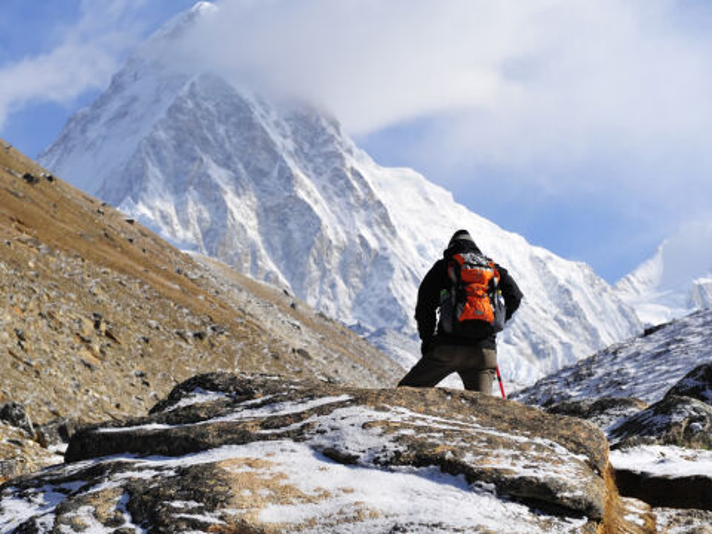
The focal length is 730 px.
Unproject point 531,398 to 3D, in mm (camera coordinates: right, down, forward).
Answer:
(6019, 4500, 25148)

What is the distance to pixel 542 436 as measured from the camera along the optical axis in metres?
6.57

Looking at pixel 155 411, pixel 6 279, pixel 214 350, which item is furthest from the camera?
pixel 214 350

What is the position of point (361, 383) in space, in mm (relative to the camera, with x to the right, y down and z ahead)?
(498, 11344, 71204)

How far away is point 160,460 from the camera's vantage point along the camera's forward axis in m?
6.57

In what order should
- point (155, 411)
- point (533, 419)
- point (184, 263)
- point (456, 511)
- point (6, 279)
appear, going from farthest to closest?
1. point (184, 263)
2. point (6, 279)
3. point (155, 411)
4. point (533, 419)
5. point (456, 511)

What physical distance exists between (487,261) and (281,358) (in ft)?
144

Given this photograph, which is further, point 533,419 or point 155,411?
point 155,411

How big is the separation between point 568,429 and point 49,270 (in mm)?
33843

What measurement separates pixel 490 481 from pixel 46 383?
20.7m

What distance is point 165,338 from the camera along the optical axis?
38994 millimetres

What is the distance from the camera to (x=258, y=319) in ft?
221

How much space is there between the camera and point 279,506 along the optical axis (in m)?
5.45

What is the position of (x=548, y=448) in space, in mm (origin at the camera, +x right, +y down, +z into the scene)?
(1638, 1551, 6266)

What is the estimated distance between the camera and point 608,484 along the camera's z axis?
6.44 metres

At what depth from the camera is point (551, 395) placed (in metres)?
24.1

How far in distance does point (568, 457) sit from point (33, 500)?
4471 millimetres

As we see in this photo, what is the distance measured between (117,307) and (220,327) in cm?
1011

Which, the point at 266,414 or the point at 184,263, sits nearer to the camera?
the point at 266,414

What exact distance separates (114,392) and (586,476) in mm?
24326

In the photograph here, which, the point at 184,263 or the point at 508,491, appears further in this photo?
the point at 184,263

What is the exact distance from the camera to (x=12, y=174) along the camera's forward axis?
5735cm

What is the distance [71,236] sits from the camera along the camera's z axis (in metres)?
49.0
